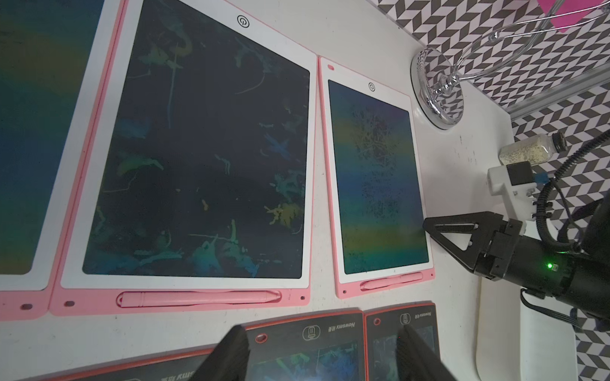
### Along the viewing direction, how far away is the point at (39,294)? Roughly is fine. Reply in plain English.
Approximately 0.16m.

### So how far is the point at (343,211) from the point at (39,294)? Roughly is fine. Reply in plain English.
That's roughly 0.27m.

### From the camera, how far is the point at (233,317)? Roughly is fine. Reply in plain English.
Roughly 0.22m.

